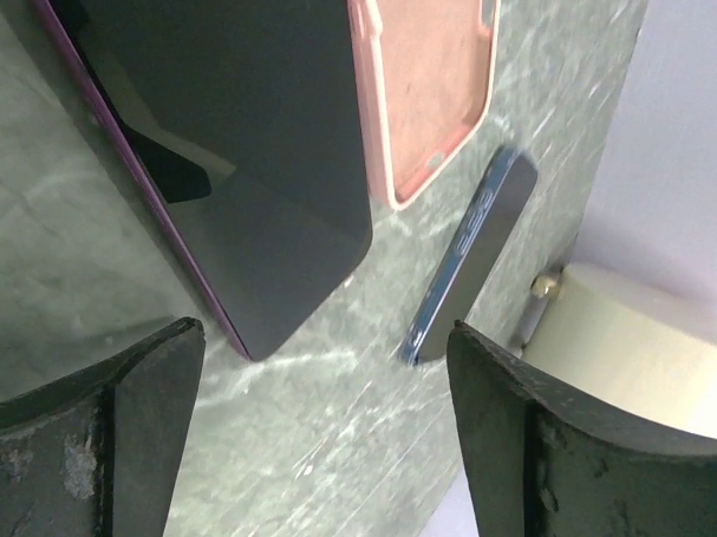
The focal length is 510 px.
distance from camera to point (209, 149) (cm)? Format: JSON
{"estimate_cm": 12}
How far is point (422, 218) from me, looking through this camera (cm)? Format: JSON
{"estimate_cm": 26}
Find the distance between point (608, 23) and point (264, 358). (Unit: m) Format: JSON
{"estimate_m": 0.35}
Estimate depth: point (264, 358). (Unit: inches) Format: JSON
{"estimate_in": 7}
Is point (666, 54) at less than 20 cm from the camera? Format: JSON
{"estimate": false}
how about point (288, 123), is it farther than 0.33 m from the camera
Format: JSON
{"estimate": false}
